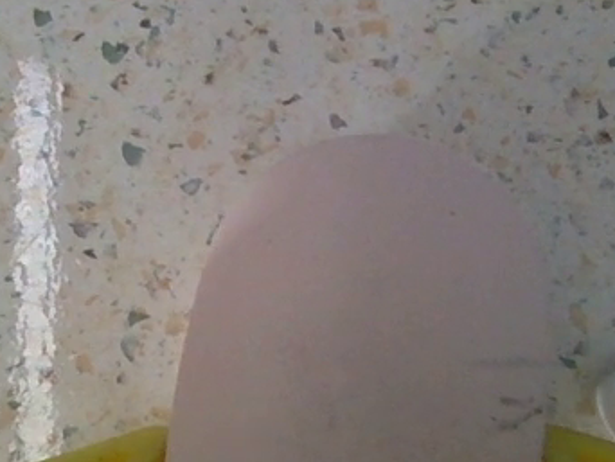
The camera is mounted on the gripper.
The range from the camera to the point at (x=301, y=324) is 74 mm.
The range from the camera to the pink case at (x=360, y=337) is 73 mm.
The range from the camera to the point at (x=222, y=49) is 108 mm.
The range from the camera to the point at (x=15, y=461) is 98 mm.
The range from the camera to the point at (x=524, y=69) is 108 mm.
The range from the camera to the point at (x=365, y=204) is 76 mm.
